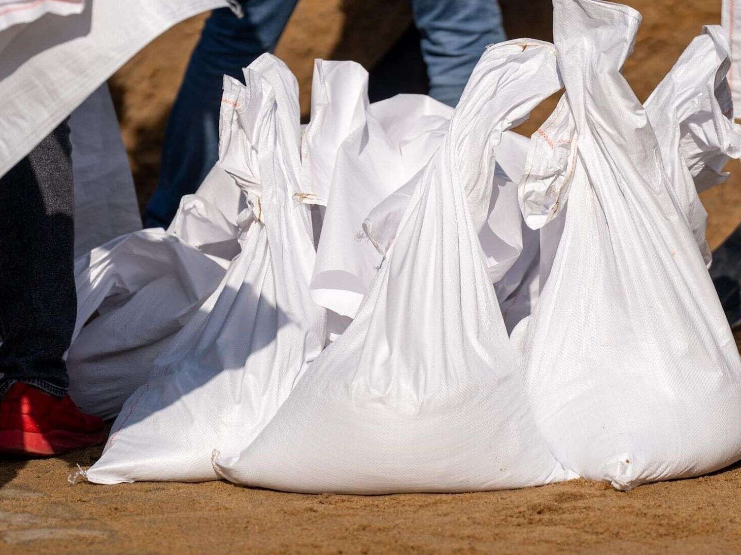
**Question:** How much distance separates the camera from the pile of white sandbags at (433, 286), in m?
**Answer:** It's roughly 2.322 m from the lens.

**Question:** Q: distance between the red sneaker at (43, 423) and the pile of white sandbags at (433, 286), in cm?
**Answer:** Somewhere around 67.9 cm.

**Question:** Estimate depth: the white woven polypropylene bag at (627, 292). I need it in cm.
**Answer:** Close to 235.8 cm.

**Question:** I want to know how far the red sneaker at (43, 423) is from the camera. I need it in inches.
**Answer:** I'd estimate 97.3 in.

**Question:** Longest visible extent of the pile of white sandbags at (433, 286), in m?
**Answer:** Approximately 1.000 m.

